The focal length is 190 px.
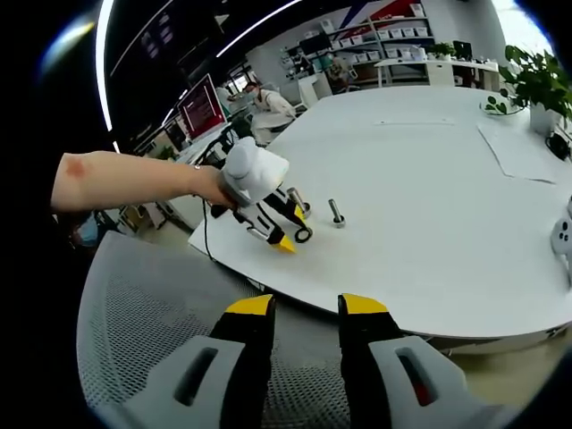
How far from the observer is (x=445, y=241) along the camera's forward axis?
0.729 ft

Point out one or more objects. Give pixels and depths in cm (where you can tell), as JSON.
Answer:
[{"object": "washer", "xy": [304, 235], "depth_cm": 35.6}, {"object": "stud", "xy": [336, 213], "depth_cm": 31.4}, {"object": "paper sheet", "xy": [523, 147]}]

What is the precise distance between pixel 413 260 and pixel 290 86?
2.65 metres

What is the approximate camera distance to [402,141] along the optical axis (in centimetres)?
43.3

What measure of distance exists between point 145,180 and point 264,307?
25.6 cm

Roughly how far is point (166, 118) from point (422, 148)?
558.2cm

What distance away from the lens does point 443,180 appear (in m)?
0.29

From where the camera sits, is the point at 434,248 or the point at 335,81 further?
the point at 335,81

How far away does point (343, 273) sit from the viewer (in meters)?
0.27

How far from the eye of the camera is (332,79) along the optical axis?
3.52 m

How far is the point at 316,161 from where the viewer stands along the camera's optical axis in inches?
20.88

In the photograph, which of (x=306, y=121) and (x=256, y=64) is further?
(x=256, y=64)

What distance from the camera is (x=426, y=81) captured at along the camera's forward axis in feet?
9.31

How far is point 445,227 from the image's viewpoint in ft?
0.77

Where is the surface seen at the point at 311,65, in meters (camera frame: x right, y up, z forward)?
(0.281, 3.547, 3.492)

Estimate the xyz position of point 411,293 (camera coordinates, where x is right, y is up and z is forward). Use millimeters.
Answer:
(148, -106, 202)

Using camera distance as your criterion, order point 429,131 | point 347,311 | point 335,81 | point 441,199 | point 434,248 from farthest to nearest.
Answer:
point 335,81
point 429,131
point 441,199
point 434,248
point 347,311

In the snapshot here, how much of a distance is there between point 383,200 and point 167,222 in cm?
414.8
